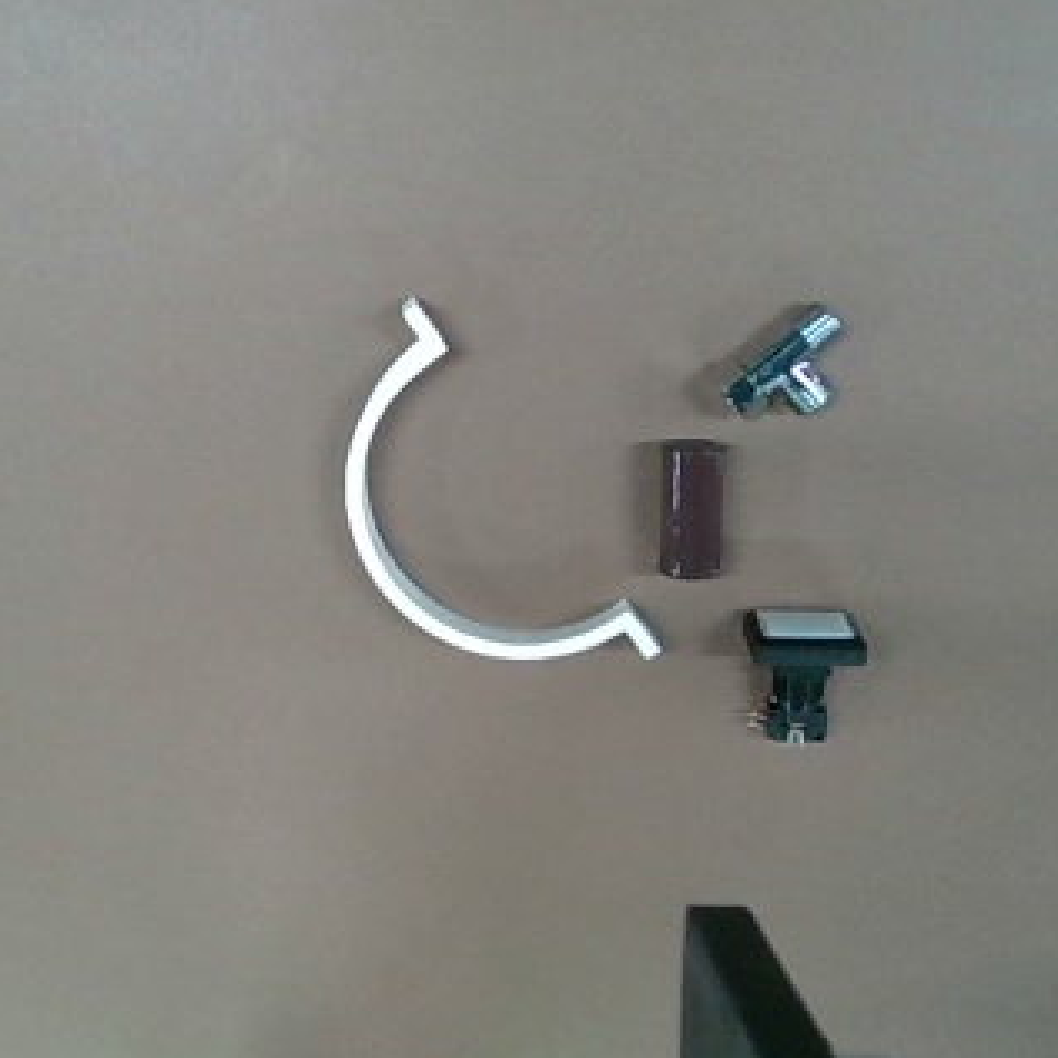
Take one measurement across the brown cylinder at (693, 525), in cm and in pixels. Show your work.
Physical span ~ 6.3 cm
Endpoints: (693, 440), (693, 577)
Span in pixels = 577 - 440 = 137 px
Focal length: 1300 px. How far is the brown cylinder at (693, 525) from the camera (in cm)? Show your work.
Depth = focal length * physical span / span in pixels = 1300 * 6.3 / 137 = 59.8 cm
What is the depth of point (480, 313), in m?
0.601
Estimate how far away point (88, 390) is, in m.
0.626
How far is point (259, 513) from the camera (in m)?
0.631
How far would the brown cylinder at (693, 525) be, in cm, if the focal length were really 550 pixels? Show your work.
Depth = focal length * physical span / span in pixels = 550 * 6.3 / 137 = 25.3 cm
